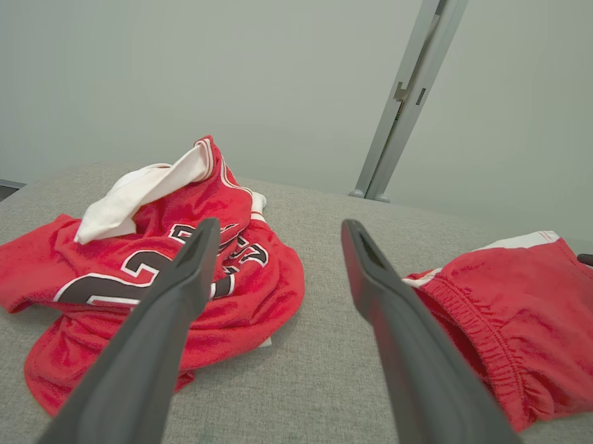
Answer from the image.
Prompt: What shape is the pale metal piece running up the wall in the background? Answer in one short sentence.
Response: It is a long, straight, narrow strip.

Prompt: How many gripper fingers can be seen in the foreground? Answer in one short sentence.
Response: There are two gripper fingers.

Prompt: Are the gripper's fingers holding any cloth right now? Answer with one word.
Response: No

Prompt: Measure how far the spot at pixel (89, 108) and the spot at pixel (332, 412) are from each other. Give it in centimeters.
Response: 77.8 centimeters

